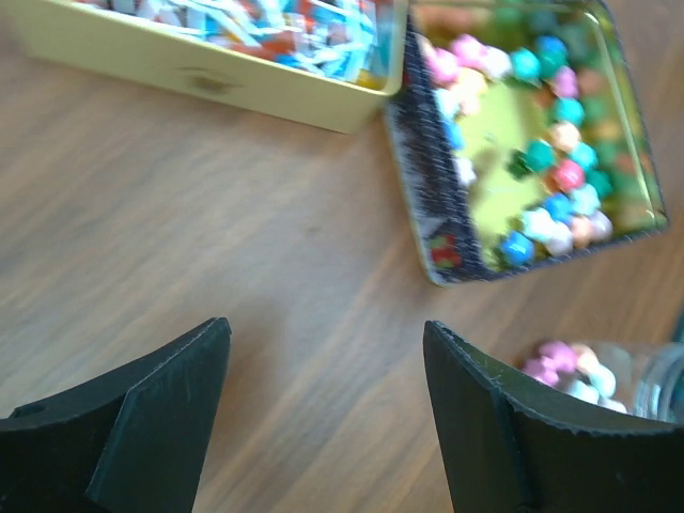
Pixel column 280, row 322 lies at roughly 9.2 inches from the camera.
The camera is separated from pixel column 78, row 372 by 7.8 inches.
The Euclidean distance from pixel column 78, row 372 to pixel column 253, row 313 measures 3.4 inches.
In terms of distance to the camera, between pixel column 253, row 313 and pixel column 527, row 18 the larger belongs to pixel column 527, row 18.
